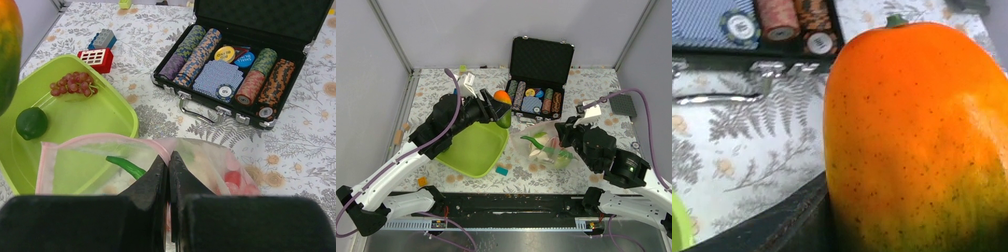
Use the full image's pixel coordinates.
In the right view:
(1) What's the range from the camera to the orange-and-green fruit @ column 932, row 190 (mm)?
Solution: 103
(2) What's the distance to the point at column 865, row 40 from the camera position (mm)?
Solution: 115
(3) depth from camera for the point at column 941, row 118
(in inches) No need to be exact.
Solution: 4
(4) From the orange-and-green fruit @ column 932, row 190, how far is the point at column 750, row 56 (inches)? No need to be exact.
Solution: 16
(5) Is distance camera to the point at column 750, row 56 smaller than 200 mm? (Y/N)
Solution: N
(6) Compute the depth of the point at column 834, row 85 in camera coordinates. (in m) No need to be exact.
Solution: 0.12
